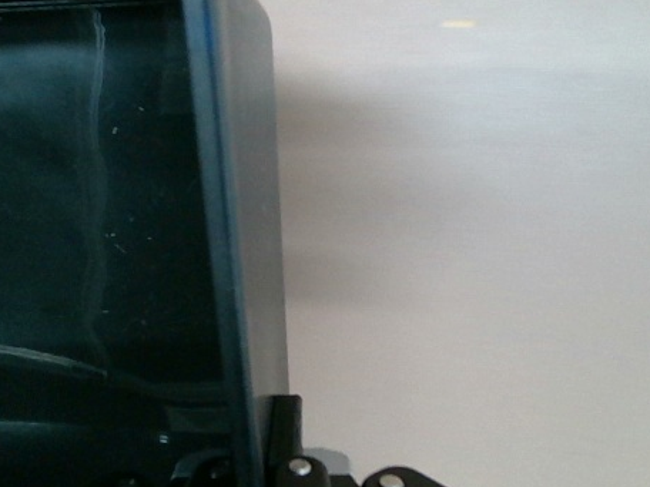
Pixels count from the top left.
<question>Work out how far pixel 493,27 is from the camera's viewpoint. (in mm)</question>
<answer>281 mm.</answer>
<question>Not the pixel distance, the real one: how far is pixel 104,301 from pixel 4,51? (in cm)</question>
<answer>8.9 cm.</answer>
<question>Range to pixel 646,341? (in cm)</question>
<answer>31.4 cm.</answer>
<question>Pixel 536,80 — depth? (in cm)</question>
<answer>28.5 cm.</answer>
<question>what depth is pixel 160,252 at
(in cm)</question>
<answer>18.8 cm.</answer>
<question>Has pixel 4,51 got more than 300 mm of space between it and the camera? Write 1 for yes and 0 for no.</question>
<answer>0</answer>
